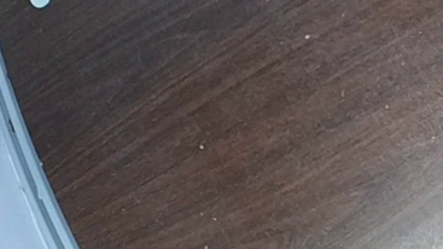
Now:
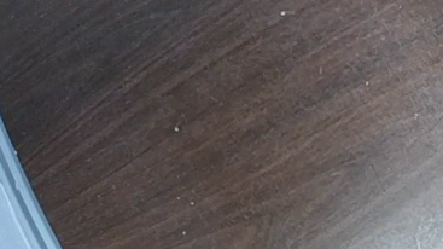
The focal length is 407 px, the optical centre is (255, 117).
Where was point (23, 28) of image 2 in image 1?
[51, 42]
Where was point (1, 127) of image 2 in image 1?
[27, 139]
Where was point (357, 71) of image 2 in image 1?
[378, 95]
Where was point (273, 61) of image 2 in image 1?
[297, 83]
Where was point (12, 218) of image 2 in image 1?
[35, 227]
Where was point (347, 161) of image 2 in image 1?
[365, 181]
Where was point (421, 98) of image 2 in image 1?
[439, 122]
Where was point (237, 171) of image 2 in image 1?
[259, 189]
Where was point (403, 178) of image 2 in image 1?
[419, 199]
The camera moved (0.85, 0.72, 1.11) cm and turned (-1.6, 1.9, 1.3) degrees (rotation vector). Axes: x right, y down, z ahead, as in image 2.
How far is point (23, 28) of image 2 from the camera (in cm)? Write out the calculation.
Match in image 1: (51, 42)
Lens distortion: too large to triangulate
Estimated depth ≈ 34.7 cm
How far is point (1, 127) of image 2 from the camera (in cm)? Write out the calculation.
Match in image 1: (27, 139)
Lens distortion: too large to triangulate
Estimated depth ≈ 34.3 cm
